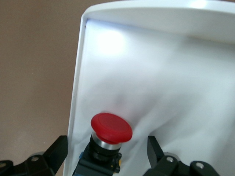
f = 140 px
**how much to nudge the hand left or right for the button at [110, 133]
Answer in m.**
right by 0.004

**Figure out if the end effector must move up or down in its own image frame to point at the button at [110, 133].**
up

